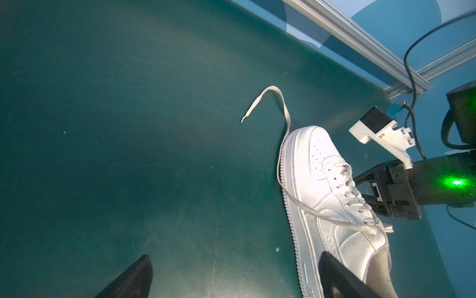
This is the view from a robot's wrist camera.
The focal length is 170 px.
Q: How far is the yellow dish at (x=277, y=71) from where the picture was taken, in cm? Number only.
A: no yellow dish visible
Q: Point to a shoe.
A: (x=322, y=180)
